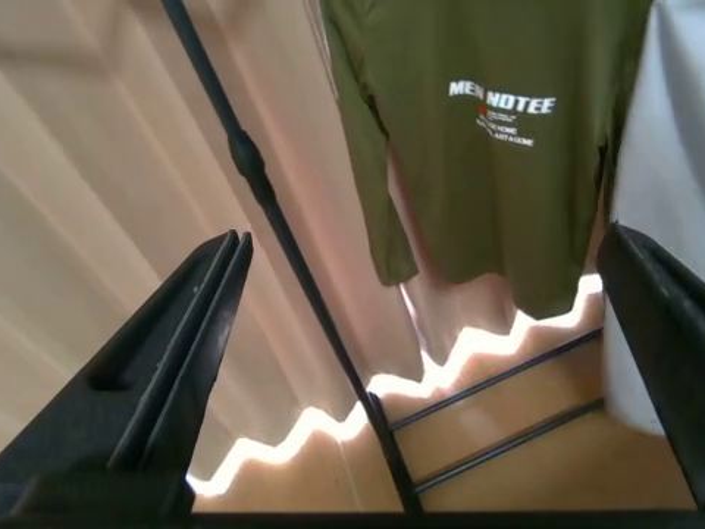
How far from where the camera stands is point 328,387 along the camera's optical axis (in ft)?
3.769

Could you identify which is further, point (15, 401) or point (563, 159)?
point (15, 401)

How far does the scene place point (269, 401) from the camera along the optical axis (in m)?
1.153

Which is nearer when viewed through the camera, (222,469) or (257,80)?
(257,80)

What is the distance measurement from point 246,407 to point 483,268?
638mm

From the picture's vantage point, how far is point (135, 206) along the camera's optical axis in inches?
29.84

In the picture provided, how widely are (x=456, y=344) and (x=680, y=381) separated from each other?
114.2 centimetres

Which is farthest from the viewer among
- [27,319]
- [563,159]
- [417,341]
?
[417,341]

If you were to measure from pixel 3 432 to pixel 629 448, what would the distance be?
4.188 ft

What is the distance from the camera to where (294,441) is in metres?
1.262

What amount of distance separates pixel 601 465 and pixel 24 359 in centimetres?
114.6

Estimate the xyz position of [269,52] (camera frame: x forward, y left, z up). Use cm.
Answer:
(70.5, 12.2, 31.1)

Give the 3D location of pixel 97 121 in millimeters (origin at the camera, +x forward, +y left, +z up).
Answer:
(681, 353, 199)

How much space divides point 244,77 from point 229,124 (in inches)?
9.11

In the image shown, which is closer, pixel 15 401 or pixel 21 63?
pixel 21 63

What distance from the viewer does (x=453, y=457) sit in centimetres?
109.5

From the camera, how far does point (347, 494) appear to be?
1129 millimetres

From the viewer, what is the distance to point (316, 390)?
1.179m

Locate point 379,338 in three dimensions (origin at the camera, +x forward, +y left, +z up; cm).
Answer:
(116.0, -6.4, -18.1)

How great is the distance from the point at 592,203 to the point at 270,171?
0.515 meters

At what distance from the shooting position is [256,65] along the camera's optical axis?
2.377 feet

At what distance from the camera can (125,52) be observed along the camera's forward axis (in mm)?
657

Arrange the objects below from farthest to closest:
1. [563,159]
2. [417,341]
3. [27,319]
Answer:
[417,341] > [27,319] > [563,159]
